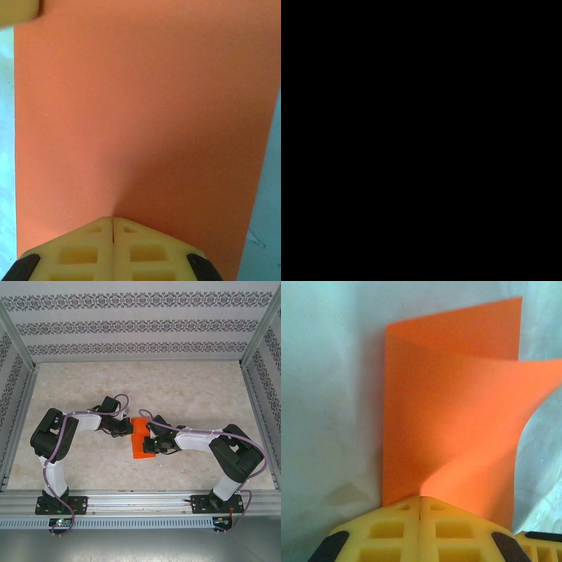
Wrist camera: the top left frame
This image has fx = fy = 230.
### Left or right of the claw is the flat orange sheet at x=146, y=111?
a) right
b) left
a

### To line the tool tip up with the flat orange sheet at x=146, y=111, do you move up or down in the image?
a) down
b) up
b

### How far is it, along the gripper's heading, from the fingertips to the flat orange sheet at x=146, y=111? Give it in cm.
0.6 centimetres

